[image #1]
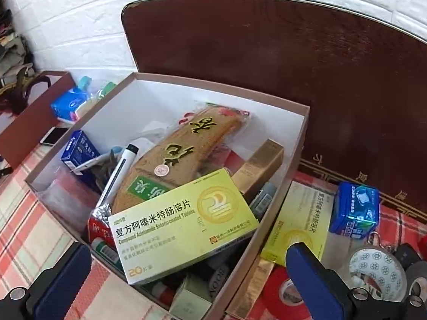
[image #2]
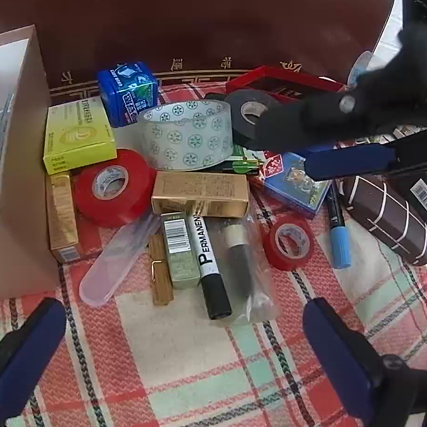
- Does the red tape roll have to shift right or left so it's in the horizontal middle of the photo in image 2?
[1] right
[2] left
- [1]
